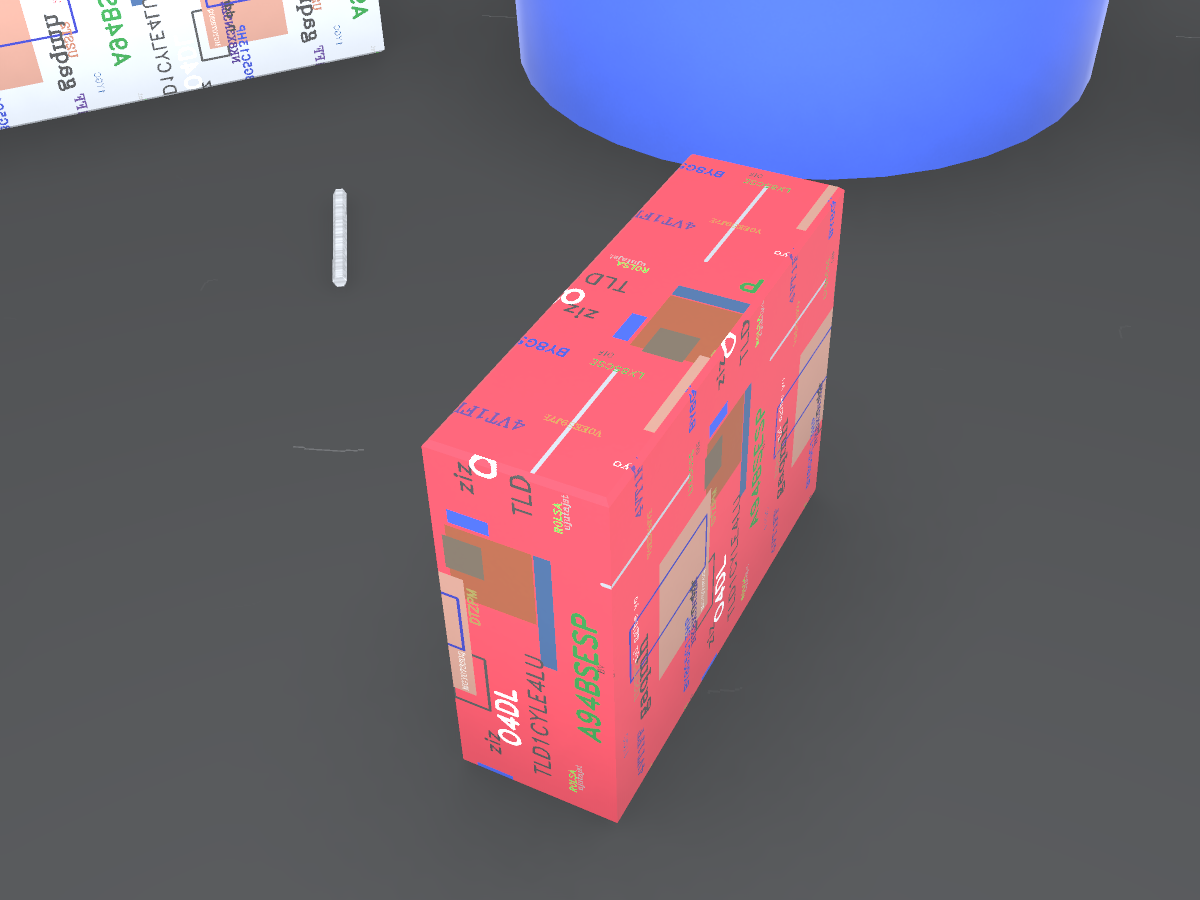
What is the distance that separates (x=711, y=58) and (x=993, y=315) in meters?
0.093

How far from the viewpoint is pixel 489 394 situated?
0.638 feet

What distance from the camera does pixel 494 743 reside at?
0.223m

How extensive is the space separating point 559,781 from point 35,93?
26.9cm

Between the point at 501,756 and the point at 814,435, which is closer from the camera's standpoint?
the point at 501,756

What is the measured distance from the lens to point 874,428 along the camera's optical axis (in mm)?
291

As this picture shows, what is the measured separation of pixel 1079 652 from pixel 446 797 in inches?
4.24

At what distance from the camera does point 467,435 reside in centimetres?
18.8

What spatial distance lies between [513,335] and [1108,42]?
8.48 inches

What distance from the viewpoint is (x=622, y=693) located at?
0.669ft

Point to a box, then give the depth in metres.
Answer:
(633, 478), 0.183 metres

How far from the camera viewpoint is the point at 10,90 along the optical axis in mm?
390

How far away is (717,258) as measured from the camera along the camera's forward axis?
0.218 metres

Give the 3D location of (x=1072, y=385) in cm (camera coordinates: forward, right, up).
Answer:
(30.0, 9.7, 1.3)

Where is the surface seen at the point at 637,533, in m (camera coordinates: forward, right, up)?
(0.190, 0.005, -0.011)

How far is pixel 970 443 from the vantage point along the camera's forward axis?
0.939ft

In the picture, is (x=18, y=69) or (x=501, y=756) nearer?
(x=501, y=756)

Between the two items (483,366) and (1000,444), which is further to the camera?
(483,366)
